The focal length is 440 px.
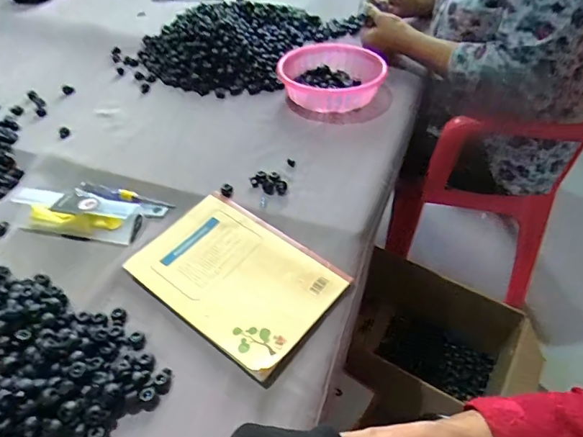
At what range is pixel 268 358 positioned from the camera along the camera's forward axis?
0.401m

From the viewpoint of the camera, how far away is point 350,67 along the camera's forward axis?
77.2 cm

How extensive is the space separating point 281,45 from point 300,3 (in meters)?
0.533

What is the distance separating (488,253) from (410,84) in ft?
2.050

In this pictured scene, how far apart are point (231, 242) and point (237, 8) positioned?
2.138 ft

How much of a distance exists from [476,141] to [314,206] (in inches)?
16.27

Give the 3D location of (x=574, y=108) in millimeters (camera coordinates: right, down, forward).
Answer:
(480, -187, 760)

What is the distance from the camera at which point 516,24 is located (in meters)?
0.670

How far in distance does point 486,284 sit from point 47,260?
46.58 inches

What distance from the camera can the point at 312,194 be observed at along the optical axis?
1.792 feet

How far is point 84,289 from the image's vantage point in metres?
0.483

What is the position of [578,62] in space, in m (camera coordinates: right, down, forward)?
(0.442, -0.240, 0.689)

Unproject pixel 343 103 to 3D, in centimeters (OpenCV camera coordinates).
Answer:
(8.0, -17.7, 68.3)

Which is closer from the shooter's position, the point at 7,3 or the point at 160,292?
the point at 160,292

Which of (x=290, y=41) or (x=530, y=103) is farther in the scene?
(x=290, y=41)

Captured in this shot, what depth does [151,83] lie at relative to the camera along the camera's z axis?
0.793 m

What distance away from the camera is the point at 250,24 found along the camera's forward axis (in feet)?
2.941

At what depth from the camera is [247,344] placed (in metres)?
0.416

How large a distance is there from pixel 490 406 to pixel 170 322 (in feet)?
0.972

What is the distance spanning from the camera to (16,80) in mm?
788

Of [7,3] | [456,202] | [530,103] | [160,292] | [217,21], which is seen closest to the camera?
[160,292]

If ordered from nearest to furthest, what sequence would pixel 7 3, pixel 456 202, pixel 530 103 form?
pixel 530 103 → pixel 456 202 → pixel 7 3
